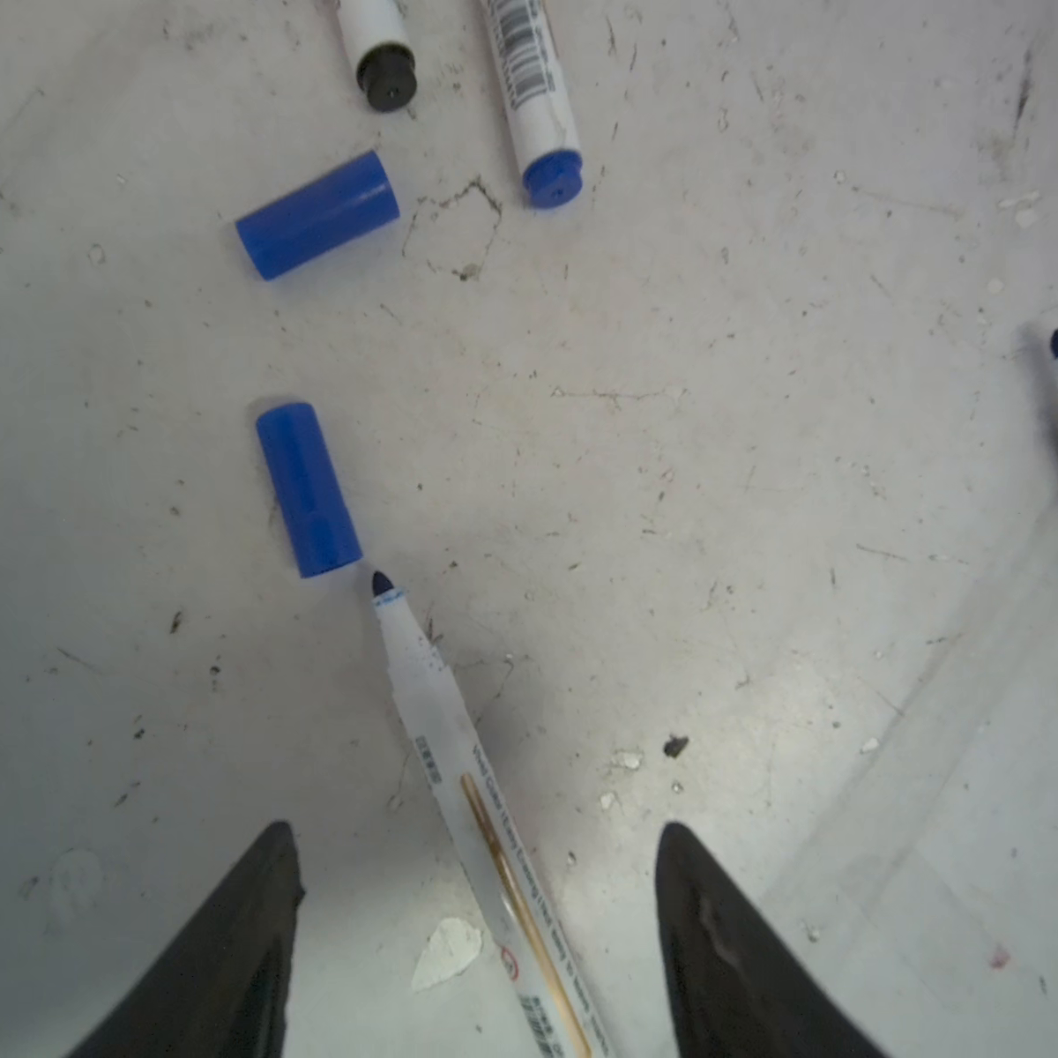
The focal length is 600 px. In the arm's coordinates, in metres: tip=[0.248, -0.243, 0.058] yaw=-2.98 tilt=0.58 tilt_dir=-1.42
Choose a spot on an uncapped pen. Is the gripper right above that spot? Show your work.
Uncapped pen: at (447, 761)
Going straight down, the gripper lands at: (475, 801)
Offset right in the picture ≈ -0.005 m
Offset up in the picture ≈ 0.007 m
Picture right, in the arm's axes = (cos(yaw), sin(yaw)) = (cos(-2.98), sin(-2.98)) = (-0.987, -0.161)
Picture up, in the arm's axes = (-sin(yaw), cos(yaw)) = (0.161, -0.987)
Move = offset right × picture right + offset up × picture up = -0.005 × (-0.987, -0.161) + 0.007 × (0.161, -0.987) = (0.006, -0.006) m
Goal = tip + move = (0.248, -0.243) + (0.006, -0.006) = (0.254, -0.249) m
Distance to move = √(0.006² + (-0.006)²) = 0.008 m
Lined up (within 0.02 m)? 0.008 < 0.02, so yes
